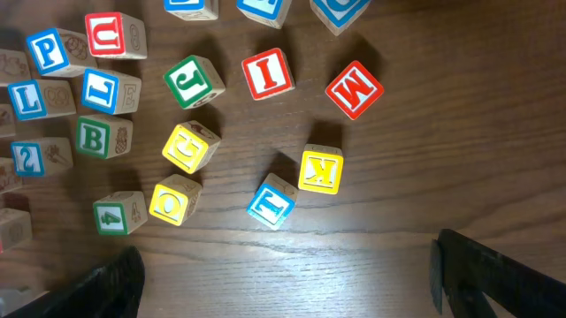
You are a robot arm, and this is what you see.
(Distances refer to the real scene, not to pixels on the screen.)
I'm wondering how far pixel (397,290) is from pixel (370,258). Reply in plain English.
Answer: Looks like 40 millimeters.
I'm wondering how far pixel (536,39) is from pixel (363,284). Reply in plain English.
Answer: Looks like 235 millimeters.
I'm wondering how far pixel (292,291) is from pixel (347,35). Reply in plain English.
Answer: Looks like 233 millimeters.
Identify the one closer to the camera: pixel (363,284) or pixel (536,39). Reply in plain English.
Answer: Pixel (536,39) is nearer the lens.
Give me the range from the camera to pixel (232,215). Reply in plain English.
Answer: 266 millimeters or so.
How far back from the lens is pixel (370,258)? Reply in plain English.
Answer: Roughly 255 millimeters.
camera to pixel (292,291) longer than camera to pixel (347,35)? Reply YES or NO.
Answer: YES.
